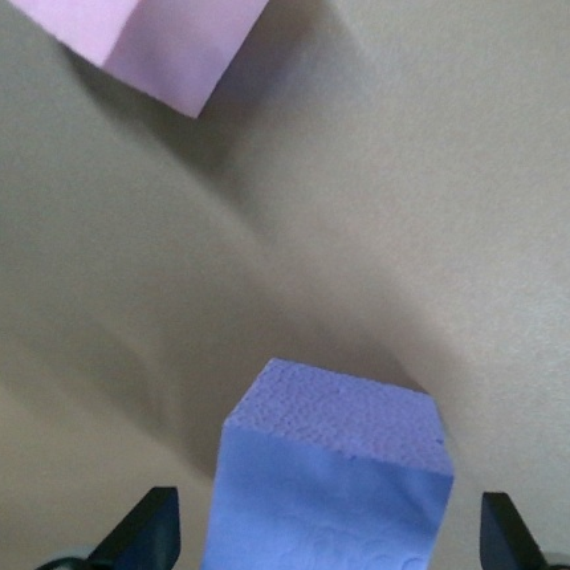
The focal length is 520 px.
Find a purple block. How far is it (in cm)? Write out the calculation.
Pixel: (334, 483)
Endpoints: (214, 484), (436, 530)
Apparent size = √((436 - 214)² + (530 - 484)²) = 227 px
Actual size ≈ 5.5 cm
Distance = focal length · actual size / apparent size = 520 · 5.5 / 227 = 12.6 cm
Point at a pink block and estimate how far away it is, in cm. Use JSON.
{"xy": [171, 49], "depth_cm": 12.5}
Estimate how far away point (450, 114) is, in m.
0.163
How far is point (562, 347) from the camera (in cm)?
17.9
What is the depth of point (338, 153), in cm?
16.7
